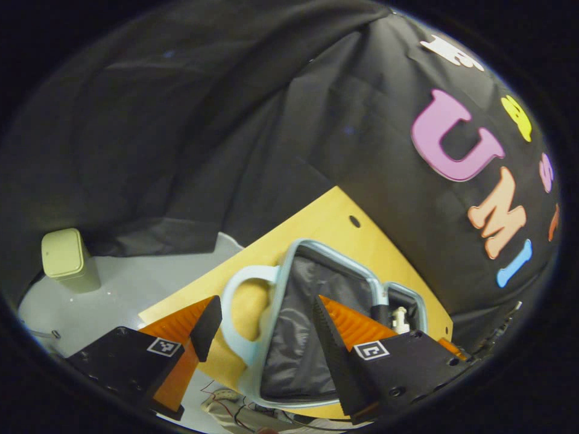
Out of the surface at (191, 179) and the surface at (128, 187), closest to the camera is the surface at (128, 187).
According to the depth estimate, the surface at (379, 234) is 68.4cm from the camera.
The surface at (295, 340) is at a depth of 20.0cm.
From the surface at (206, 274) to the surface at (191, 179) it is 53.8cm.
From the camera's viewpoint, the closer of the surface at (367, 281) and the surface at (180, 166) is the surface at (367, 281).
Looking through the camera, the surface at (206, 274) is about 22.3cm away.
